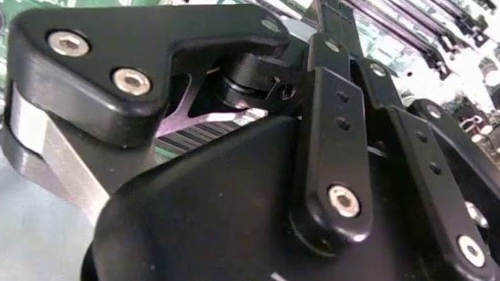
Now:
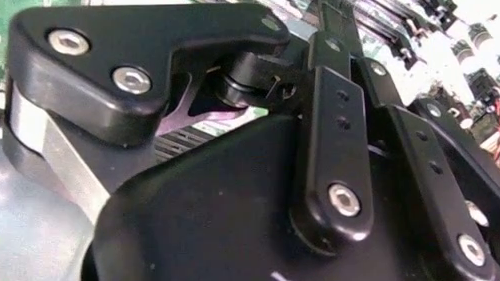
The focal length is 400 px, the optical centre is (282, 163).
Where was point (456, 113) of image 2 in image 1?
[479, 120]
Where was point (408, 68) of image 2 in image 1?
[442, 79]
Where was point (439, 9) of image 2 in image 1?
[474, 29]
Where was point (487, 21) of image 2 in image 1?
out of view
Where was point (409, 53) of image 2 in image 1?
[443, 66]
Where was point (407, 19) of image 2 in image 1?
[442, 36]
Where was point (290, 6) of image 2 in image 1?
hidden
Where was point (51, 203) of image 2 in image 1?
hidden
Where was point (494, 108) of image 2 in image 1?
out of view
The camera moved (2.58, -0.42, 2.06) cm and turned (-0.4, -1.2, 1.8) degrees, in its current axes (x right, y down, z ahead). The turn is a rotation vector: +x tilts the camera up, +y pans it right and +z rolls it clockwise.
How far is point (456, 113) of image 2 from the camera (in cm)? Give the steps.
Match in image 1: (479, 120)
Lens distortion: small
Without the rotation = (479, 120) rotated by (0.4, 1.2, -1.8) degrees = (488, 110)
Shift in x = 488 − 456 = 32 px
Pixels from centre = 488 − 282 = 206 px
Depth = (focal length × move right − pixels from centre × move ahead) / shift = (400 × 2.58 − 206 × 2.06) / 32 = (1032 − 424.36) / 32 = 607.64 / 32 = 19.0 cm
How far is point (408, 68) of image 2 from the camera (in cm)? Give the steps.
Match in image 1: (442, 79)
Lens distortion: small
Without the rotation = (442, 79) rotated by (0.4, 1.2, -1.8) degrees = (449, 70)
Shift in x = 449 − 408 = 41 px
Pixels from centre = 449 − 282 = 167 px
Depth = (focal length × move right − pixels from centre × move ahead) / shift = (400 × 2.58 − 167 × 2.06) / 41 = (1032 − 344.02) / 41 = 687.98 / 41 = 16.8 cm
